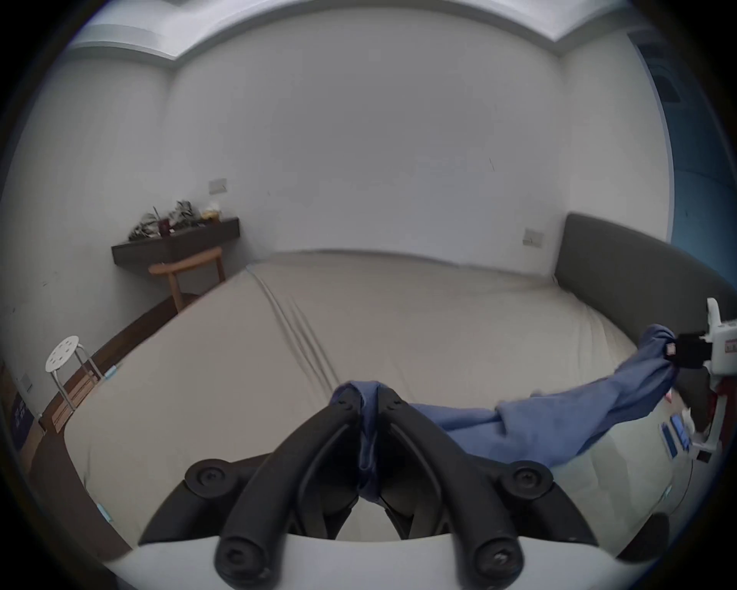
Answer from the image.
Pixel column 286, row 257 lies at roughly one thousand two hundred fifty-eight millimetres from the camera.
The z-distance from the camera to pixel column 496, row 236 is one thousand two hundred thirteen millimetres.
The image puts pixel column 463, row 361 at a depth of five hundred eight millimetres.
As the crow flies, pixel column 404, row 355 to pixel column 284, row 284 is six hundred one millimetres.
